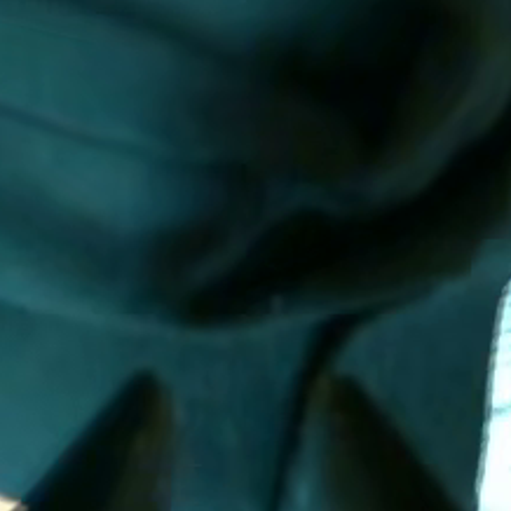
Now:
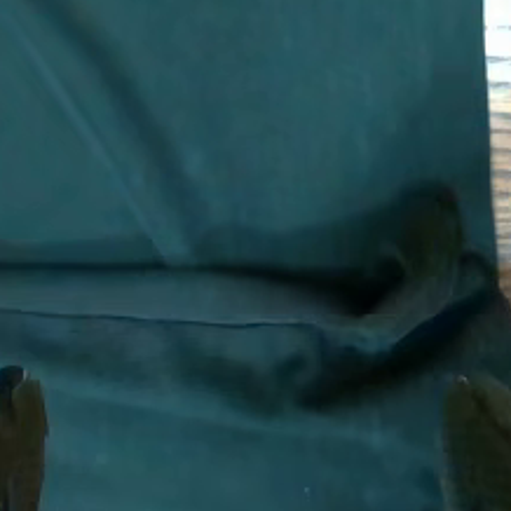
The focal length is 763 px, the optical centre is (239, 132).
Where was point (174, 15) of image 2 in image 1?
out of view
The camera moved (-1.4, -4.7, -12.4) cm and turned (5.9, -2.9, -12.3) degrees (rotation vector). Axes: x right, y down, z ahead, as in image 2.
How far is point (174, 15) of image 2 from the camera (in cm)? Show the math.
Match in image 1: out of view, so can't triangulate
Depth by eye ≈ 26.2 cm
